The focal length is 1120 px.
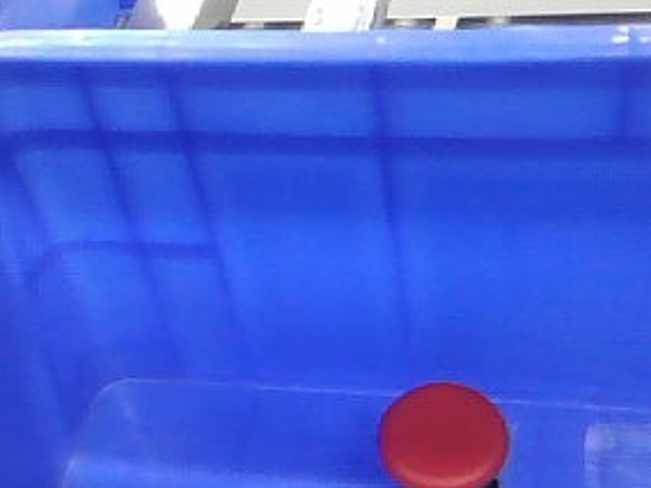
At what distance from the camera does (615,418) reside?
39.7 cm

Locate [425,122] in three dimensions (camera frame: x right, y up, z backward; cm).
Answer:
(2.9, 3.5, -32.7)

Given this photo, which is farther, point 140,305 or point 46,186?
point 140,305

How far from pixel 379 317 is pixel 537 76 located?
0.113 metres

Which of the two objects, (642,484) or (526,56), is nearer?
(526,56)

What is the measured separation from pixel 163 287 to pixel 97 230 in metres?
0.032

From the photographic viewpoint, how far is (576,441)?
393 millimetres

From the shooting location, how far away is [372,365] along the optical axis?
1.336 ft

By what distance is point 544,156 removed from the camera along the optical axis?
32.8cm

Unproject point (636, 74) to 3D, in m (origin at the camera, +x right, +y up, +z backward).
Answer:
(0.082, 0.044, -0.303)

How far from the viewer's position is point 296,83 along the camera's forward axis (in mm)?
326

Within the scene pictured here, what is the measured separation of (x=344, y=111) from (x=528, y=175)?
2.25 inches

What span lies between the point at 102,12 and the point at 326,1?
12.4 centimetres

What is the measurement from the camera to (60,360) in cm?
40.9

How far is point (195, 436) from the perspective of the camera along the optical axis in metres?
0.417

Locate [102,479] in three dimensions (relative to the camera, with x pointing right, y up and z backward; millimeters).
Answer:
(-83, -87, -408)

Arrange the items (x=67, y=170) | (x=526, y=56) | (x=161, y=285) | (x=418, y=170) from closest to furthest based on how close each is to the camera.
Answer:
(x=526, y=56) → (x=418, y=170) → (x=67, y=170) → (x=161, y=285)

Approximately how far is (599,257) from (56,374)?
0.646 feet

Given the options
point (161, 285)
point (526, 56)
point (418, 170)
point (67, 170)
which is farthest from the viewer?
point (161, 285)

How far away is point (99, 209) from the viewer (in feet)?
1.239

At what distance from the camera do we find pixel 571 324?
37.3cm

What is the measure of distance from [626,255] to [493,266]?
4.1cm
